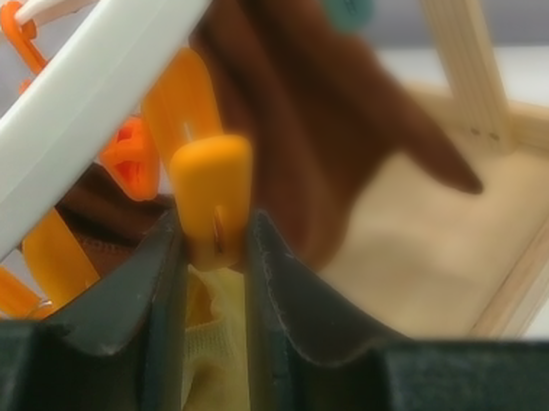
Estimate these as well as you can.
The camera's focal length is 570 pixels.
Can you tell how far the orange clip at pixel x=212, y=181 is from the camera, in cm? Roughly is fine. Roughly 12 centimeters from the viewpoint.
